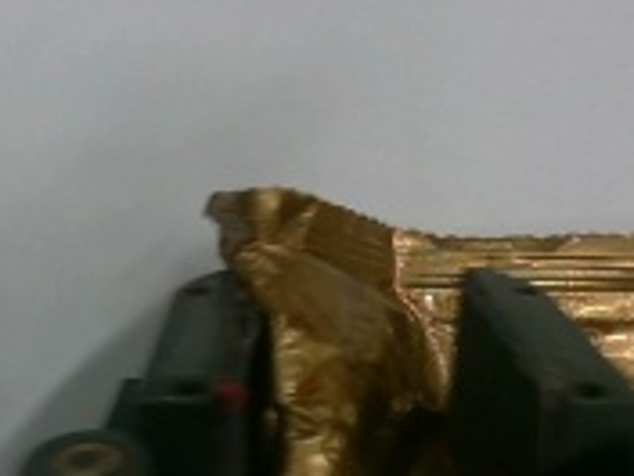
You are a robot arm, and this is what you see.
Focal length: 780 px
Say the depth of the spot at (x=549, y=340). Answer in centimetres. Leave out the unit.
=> 7.8
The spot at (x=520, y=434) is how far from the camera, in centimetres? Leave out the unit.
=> 7.2
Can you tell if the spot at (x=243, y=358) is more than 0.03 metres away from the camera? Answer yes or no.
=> Yes.
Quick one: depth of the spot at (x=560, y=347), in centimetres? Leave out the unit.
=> 7.7
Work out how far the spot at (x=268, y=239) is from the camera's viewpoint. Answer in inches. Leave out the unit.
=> 3.4
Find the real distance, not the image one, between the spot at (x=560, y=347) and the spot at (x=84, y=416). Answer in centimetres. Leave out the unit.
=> 6.8
